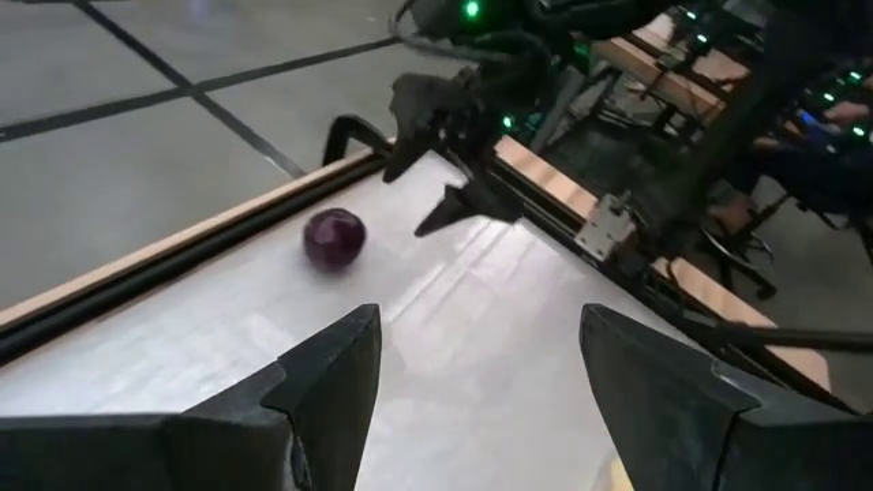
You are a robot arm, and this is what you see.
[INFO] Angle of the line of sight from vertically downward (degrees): 47 deg
